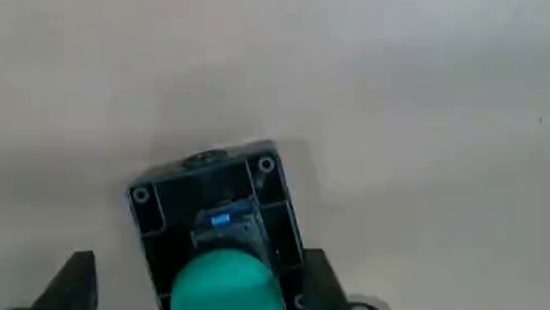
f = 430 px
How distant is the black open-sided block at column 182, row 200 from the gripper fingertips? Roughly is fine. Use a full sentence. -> From the fingertips, the distance to the black open-sided block comes to 4 centimeters.
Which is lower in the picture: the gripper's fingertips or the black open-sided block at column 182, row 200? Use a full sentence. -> In the picture, the gripper's fingertips appear lower than the black open-sided block at column 182, row 200.
